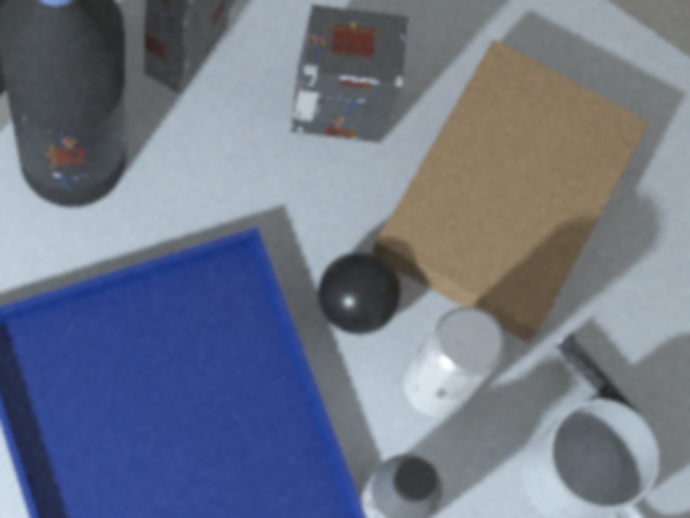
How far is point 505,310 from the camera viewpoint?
1.262 meters

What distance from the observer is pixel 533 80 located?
1.331 meters

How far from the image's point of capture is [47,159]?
3.898 feet

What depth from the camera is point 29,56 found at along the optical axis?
1.051m

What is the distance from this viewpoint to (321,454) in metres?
1.239

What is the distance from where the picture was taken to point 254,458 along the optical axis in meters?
1.231

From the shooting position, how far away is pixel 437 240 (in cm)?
127.4

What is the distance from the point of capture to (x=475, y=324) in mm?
1151

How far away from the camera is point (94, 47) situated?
105.4cm

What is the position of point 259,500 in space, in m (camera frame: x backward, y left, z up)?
(-1.221, 0.066, -0.186)
